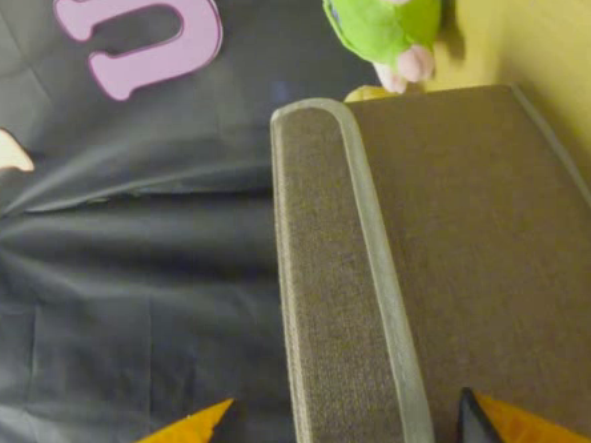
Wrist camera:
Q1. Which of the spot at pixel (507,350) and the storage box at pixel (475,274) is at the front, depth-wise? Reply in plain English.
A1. Going with the spot at pixel (507,350).

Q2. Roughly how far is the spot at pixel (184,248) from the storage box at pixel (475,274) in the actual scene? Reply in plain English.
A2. I get 944 mm.

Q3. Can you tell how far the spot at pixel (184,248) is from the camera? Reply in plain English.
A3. 1050 mm.

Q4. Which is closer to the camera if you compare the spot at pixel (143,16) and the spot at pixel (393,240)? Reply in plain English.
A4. The spot at pixel (393,240) is nearer.

